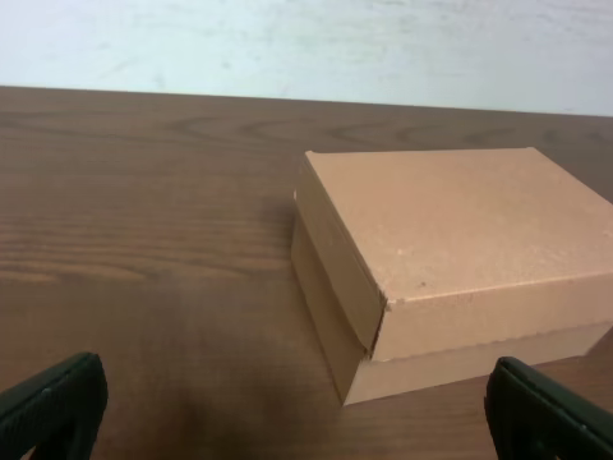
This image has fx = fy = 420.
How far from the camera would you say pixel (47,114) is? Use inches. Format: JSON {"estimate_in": 18.8}
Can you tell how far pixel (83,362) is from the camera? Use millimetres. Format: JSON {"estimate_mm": 88}
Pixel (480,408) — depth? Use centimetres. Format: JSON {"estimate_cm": 26.8}
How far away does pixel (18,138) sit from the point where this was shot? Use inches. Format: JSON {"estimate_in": 16.9}
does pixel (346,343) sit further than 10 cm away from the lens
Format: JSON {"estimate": true}
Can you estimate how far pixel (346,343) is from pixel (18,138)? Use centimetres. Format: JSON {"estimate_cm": 41.3}
